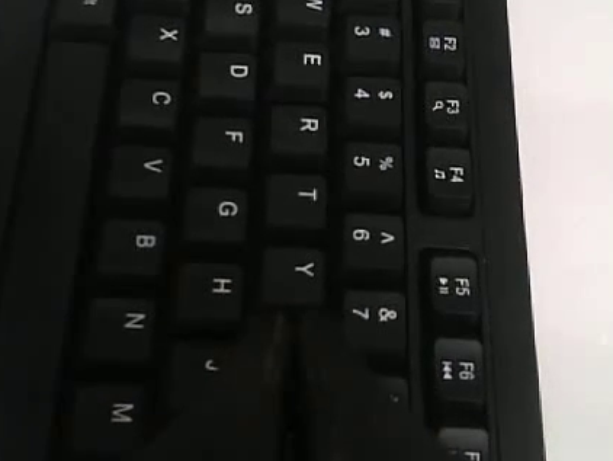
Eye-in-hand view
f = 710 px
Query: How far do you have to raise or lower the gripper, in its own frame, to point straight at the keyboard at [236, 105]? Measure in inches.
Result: 1.3 inches up
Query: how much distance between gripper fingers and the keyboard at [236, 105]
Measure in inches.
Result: ~3.4 inches
